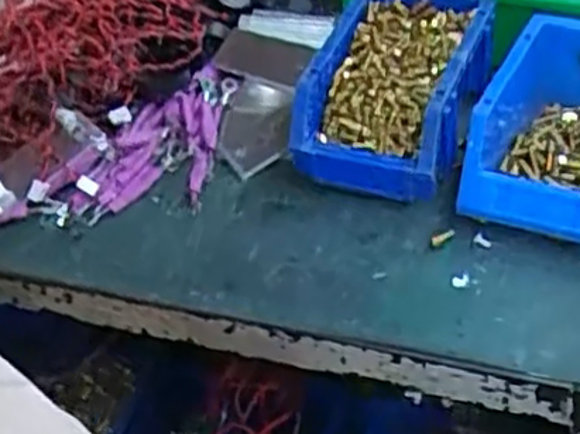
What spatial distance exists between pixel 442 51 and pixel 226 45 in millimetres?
203

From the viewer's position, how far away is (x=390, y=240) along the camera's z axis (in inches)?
22.29

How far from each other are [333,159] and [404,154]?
4.8cm

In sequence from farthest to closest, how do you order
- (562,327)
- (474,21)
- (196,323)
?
(474,21) → (196,323) → (562,327)

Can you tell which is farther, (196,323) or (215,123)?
(215,123)

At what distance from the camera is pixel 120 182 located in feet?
2.052

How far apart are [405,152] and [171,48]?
0.219 m

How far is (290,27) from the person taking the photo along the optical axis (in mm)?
711

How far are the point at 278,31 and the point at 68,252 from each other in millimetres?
245

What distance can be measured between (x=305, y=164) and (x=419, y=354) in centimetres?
17.5

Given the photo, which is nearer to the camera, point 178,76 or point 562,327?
point 562,327

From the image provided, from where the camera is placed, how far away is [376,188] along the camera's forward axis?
1.904 ft

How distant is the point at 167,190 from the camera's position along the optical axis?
2.044 ft

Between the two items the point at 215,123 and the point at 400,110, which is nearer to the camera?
the point at 400,110

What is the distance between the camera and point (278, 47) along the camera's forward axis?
70.0cm

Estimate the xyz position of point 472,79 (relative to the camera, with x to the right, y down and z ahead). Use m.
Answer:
(0.131, -0.099, 0.620)

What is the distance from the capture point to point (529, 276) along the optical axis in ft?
1.719

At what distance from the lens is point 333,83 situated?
592 millimetres

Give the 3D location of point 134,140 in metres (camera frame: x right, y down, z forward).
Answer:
(-0.112, -0.056, 0.658)

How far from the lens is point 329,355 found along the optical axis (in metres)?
0.521

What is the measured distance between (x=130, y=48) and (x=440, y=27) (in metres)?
0.234

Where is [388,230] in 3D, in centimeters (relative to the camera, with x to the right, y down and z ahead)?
(6.5, 0.9, 57.3)

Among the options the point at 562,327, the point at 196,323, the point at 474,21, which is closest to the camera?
the point at 562,327
